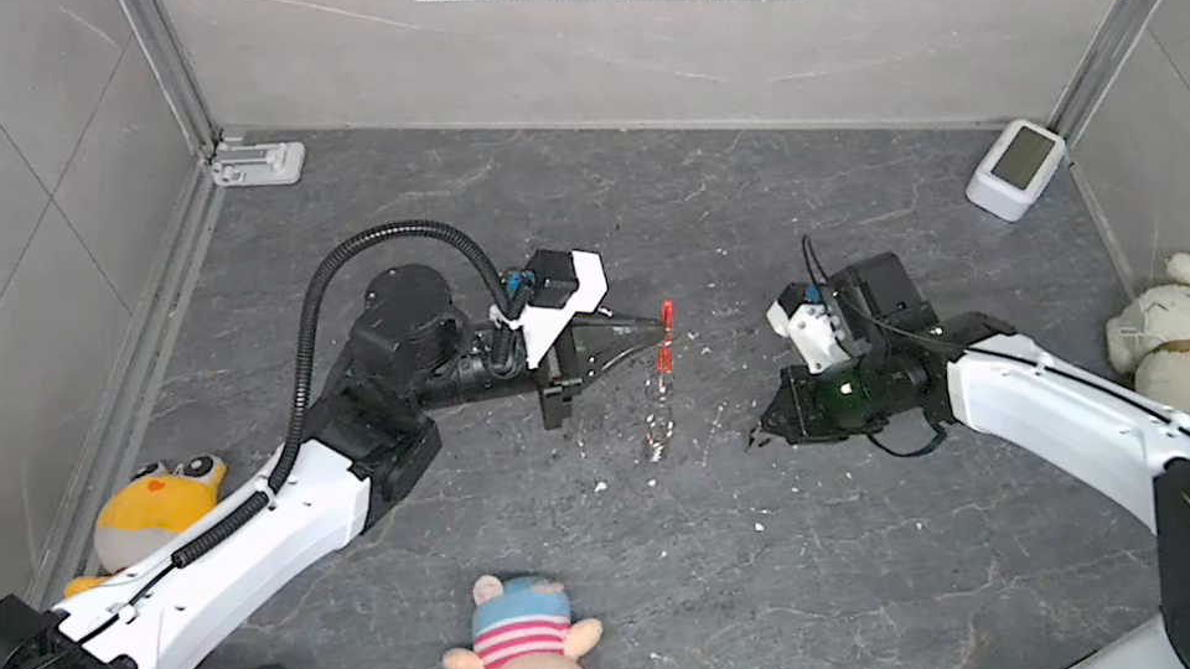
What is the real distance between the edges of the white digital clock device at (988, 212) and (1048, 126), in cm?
16.2
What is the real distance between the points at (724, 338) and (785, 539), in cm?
23.3
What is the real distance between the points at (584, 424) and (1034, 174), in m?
0.647
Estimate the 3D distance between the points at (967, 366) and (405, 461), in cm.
39.0
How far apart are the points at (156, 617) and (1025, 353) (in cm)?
55.3
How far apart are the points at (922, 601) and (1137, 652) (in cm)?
30.6
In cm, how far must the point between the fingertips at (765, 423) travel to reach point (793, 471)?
7.2
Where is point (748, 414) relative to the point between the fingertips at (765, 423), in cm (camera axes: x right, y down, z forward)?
-0.5, 0.8, 7.2
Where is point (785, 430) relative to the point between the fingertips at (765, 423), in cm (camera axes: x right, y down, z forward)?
0.0, -1.5, -9.2
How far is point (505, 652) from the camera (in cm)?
75.8
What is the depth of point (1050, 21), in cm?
115.2
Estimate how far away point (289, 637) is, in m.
0.824
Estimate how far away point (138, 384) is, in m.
1.013
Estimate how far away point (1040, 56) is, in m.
1.187
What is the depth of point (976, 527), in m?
0.894
